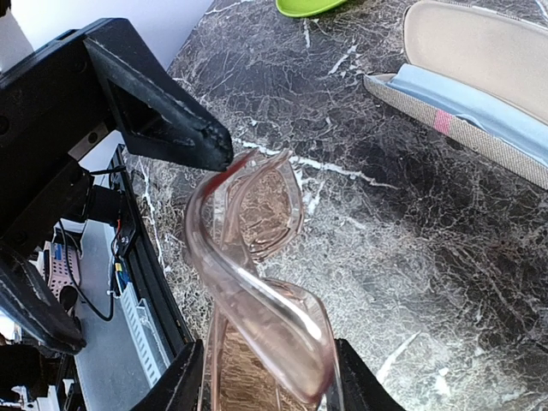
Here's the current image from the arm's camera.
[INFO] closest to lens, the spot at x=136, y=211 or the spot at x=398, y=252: The spot at x=398, y=252.
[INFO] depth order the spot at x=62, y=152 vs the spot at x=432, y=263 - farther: The spot at x=432, y=263.
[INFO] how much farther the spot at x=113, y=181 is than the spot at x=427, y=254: 38.9 cm.
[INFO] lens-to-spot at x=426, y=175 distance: 17.4 cm.
